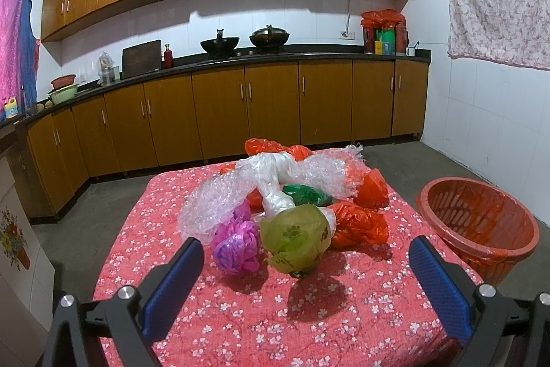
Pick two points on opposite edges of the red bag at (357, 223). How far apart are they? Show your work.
Actual span ≈ 5.7 cm
Edge pixels: (356, 204), (360, 245)
Apparent span = √((360 - 356)² + (245 - 204)²) = 41 px
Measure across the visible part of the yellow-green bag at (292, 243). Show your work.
Actual span ≈ 6.8 cm
Edge pixels: (267, 252), (331, 230)
Apparent span = √((331 - 267)² + (252 - 230)²) = 68 px
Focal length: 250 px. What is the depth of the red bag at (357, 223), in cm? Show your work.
Distance = focal length · actual span / apparent span = 250 · 5.7 / 41 = 34.8 cm
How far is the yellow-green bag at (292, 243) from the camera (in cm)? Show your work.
Distance = focal length · actual span / apparent span = 250 · 6.8 / 68 = 25.0 cm
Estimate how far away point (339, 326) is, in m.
0.230
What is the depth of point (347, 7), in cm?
200.7
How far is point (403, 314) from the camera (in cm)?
23.5
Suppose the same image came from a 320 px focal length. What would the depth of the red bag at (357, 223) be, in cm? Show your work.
Distance = focal length · actual span / apparent span = 320 · 5.7 / 41 = 44.5 cm
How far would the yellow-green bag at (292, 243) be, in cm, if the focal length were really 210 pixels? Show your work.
Distance = focal length · actual span / apparent span = 210 · 6.8 / 68 = 21.0 cm
